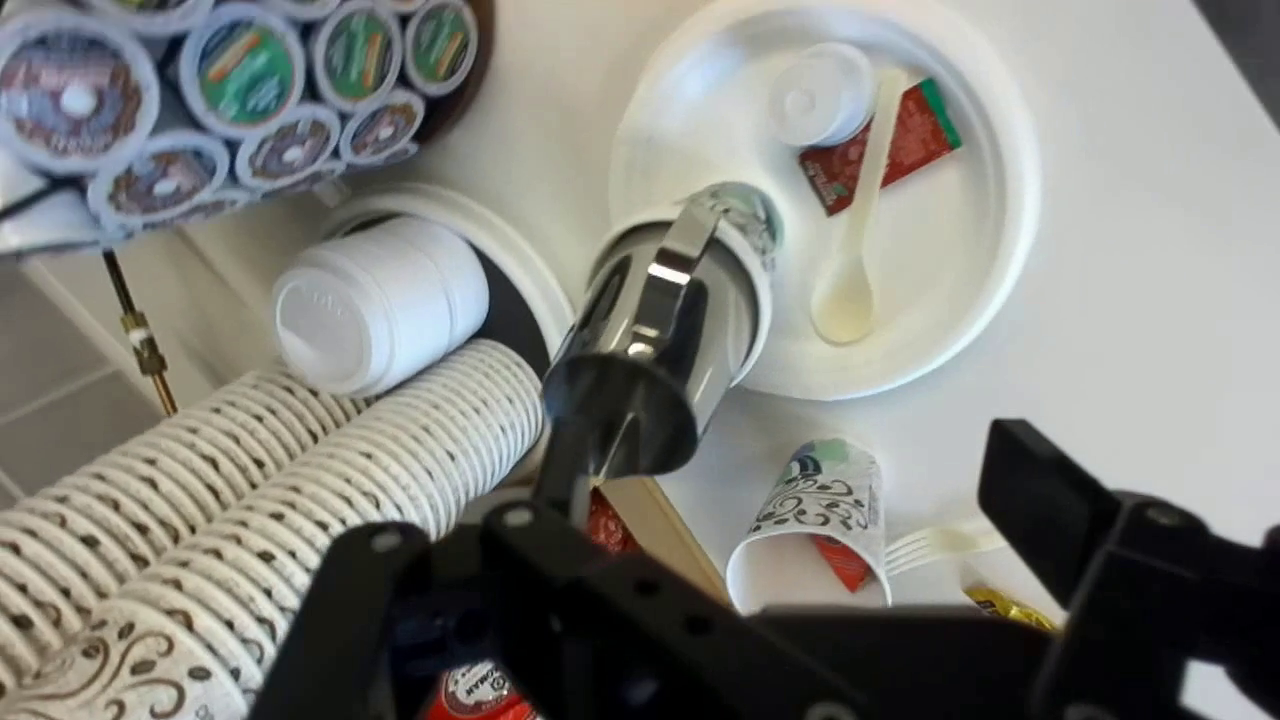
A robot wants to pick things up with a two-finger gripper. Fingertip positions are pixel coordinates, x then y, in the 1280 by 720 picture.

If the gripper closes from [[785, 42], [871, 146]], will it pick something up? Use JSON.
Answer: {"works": true}

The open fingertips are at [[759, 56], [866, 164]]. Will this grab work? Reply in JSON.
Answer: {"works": true}

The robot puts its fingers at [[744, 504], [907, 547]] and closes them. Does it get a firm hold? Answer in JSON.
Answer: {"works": true}

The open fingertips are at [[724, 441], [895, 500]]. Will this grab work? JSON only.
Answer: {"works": false, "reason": "slips"}

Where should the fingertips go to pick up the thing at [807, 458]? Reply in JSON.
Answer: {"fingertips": [[746, 488], [912, 545]]}

